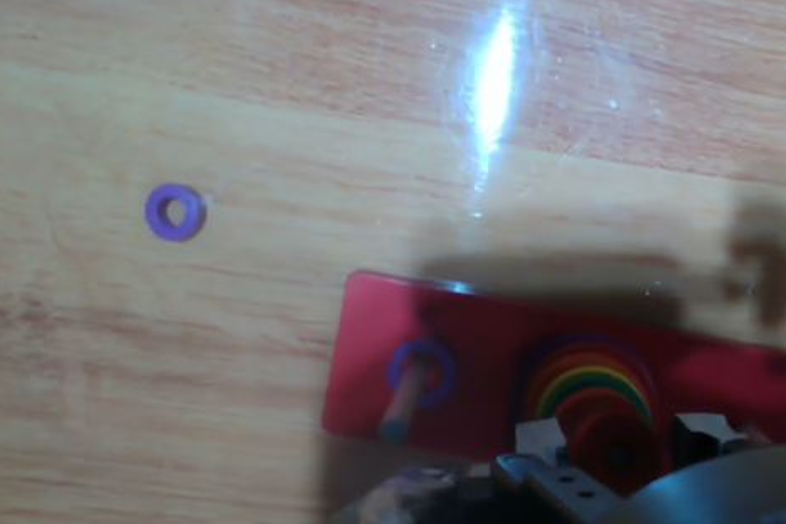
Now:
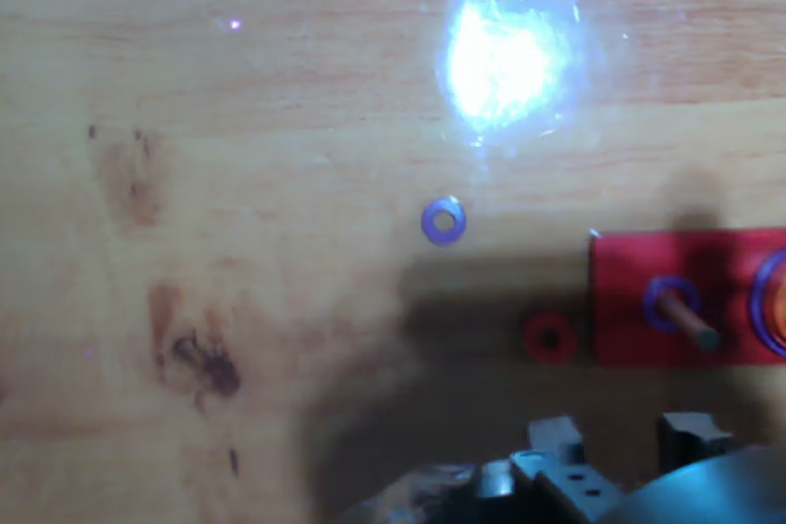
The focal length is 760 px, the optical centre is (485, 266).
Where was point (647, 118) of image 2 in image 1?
[442, 147]
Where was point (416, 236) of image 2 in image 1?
[139, 222]
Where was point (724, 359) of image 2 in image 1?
[476, 450]
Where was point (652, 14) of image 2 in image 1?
[469, 27]
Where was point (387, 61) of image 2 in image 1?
[149, 9]
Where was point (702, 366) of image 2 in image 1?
[453, 452]
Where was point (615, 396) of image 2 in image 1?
[343, 465]
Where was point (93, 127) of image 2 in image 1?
out of view
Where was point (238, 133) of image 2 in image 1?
out of view
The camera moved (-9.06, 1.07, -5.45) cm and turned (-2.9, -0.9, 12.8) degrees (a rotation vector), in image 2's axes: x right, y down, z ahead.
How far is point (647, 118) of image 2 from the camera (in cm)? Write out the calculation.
Same point in image 1: (442, 147)
Lens distortion: small
Without the rotation = (442, 147) rotated by (2.9, 0.9, -12.8) degrees = (424, 119)
Parallax in x = 424 - 647 = -223 px
Pixels from centre = 424 - 485 = -61 px
Depth = (focal length * move right - pixels from centre * move ahead) / parallax = (760 * (-9.06) - (-61) * (-5.45)) / (-223) = (-6885.6 - 332.45) / (-223) = -7218.05 / (-223) = 32.4 cm
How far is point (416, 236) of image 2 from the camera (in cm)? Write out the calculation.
Same point in image 1: (139, 222)
Lens distortion: small
Without the rotation = (139, 222) rotated by (2.9, 0.9, -12.8) degrees = (147, 260)
Parallax in x = 147 - 416 = -269 px
Pixels from centre = 147 - 485 = -338 px
Depth = (focal length * move right - pixels from centre * move ahead) / parallax = (760 * (-9.06) - (-338) * (-5.45)) / (-269) = (-6885.6 - 1842.1) / (-269) = -8727.7 / (-269) = 32.4 cm
